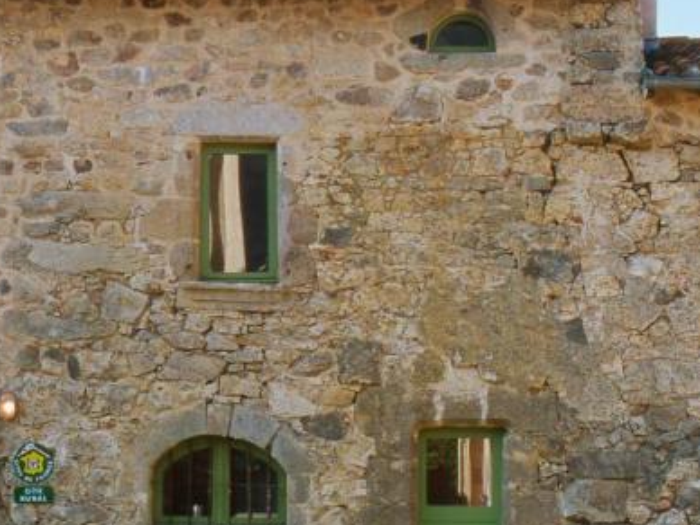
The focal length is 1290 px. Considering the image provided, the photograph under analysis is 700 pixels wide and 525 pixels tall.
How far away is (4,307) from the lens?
10.00 m

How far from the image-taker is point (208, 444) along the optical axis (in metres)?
10.0

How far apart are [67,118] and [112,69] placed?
514 millimetres

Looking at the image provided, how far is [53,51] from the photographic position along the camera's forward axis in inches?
400

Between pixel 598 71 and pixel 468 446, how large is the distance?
3.09 metres

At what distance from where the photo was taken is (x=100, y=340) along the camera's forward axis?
996cm

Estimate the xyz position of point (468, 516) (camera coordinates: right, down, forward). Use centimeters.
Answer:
(92, 198, 1002)

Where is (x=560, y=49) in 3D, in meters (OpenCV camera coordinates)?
(1.64, -1.65, 10.08)

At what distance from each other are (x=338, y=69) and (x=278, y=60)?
0.47 metres

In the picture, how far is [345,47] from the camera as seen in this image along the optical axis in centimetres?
1011

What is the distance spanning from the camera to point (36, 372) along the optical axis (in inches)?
392

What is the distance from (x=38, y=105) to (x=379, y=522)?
4.15 m

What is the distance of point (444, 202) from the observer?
1000 centimetres

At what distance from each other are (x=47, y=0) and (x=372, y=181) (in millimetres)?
2881

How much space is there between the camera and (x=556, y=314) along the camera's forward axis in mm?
9973

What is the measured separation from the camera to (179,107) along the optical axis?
33.2 feet

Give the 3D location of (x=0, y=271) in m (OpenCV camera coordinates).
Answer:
(-2.68, 0.07, 10.01)

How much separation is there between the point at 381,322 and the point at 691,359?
7.94 ft
